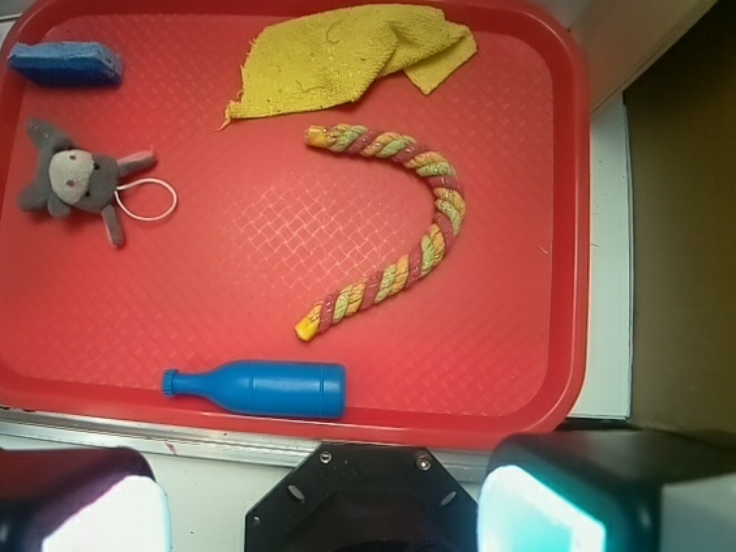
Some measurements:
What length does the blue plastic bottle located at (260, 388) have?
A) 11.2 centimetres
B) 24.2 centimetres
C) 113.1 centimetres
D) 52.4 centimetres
A

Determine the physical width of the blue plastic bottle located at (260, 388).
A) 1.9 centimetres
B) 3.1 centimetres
B

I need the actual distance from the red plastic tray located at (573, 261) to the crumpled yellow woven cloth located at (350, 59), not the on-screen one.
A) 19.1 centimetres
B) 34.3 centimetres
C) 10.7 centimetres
A

